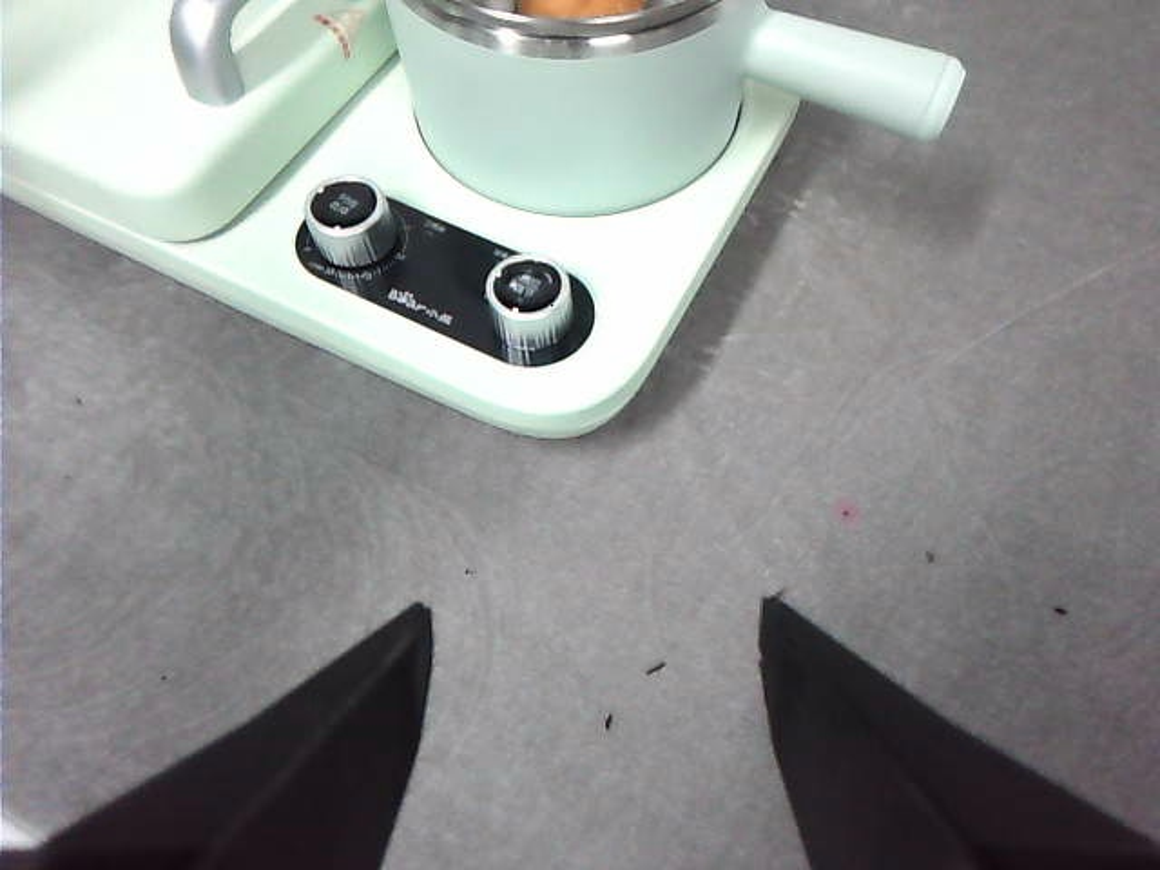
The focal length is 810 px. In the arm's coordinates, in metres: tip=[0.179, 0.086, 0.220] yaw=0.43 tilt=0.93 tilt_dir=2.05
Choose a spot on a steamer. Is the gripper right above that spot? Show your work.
Steamer: pixel (580, 109)
Where the gripper would land: (624, 812)
Gap right in the image ≈ -0.012 m
Gap up in the image ≈ 0.224 m
Image right, in the arm's axes = (cos(yaw), sin(yaw)) = (cos(0.43), sin(0.43)) = (0.909, 0.417)
Image up, in the arm's axes = (-sin(yaw), cos(yaw)) = (-0.417, 0.909)
Move = gap right × image right + gap up × image up = -0.012 × (0.909, 0.417) + 0.224 × (-0.417, 0.909) = (-0.104, 0.199) m
Target = tip + move = (0.179, 0.086) + (-0.104, 0.199) = (0.075, 0.285) m
Distance to move = √((-0.104)² + 0.199²) = 0.225 m
Lined up (within 0.02 m)? 0.225 ≥ 0.02, so no
